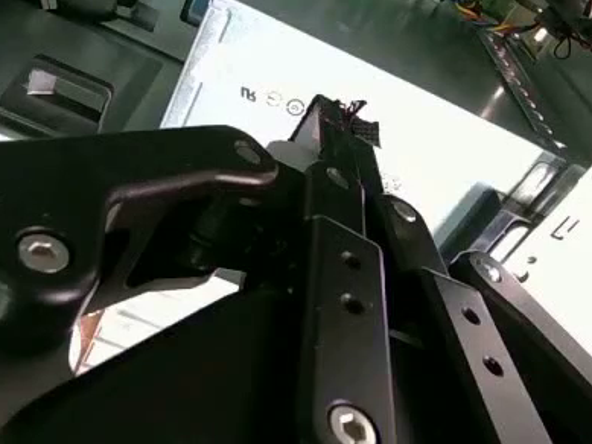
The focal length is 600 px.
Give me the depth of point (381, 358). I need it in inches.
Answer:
3.0 in.
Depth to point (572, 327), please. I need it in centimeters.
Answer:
48.2 cm.
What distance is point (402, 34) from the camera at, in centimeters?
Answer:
24.6 cm.
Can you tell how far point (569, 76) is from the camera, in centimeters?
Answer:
24.6 cm.
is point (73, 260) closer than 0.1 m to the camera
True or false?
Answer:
True.
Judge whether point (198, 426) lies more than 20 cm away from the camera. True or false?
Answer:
False.
